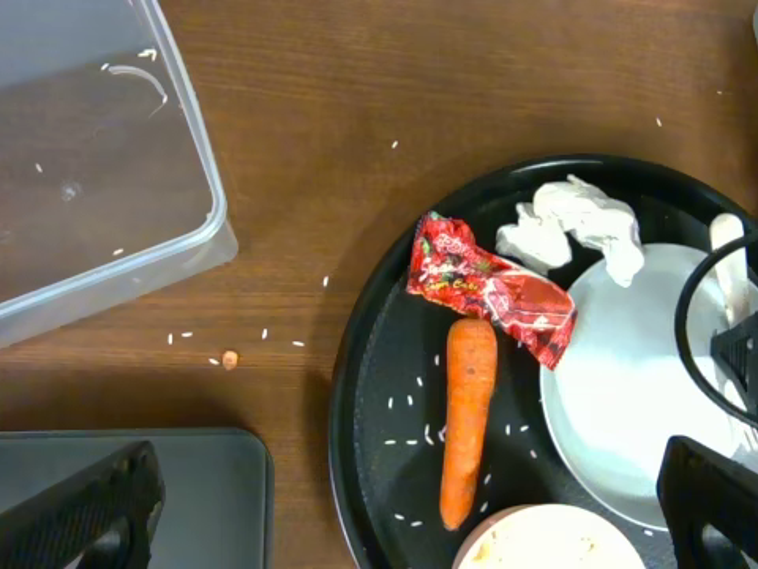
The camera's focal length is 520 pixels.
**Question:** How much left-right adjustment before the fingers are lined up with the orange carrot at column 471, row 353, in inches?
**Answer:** right by 1.4

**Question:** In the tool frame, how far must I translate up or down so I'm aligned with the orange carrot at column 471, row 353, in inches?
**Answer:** down by 4.1

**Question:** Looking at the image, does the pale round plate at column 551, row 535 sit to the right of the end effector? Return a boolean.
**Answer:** true

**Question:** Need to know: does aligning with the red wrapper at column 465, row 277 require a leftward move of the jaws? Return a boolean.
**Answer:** false

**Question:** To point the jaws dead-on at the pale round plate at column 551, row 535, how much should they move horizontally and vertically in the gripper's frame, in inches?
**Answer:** right by 3.2; down by 7.6

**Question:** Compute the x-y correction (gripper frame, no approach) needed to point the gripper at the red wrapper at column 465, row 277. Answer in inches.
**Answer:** right by 1.3; down by 2.7

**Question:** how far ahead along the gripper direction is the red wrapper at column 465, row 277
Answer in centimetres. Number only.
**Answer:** 22.8

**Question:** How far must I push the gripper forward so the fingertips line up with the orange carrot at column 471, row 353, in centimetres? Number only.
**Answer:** 19.4

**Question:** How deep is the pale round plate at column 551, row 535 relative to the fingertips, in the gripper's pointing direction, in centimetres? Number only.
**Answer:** 13.6

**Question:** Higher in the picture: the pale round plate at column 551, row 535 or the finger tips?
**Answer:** the finger tips

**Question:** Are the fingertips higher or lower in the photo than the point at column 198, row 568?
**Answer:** higher

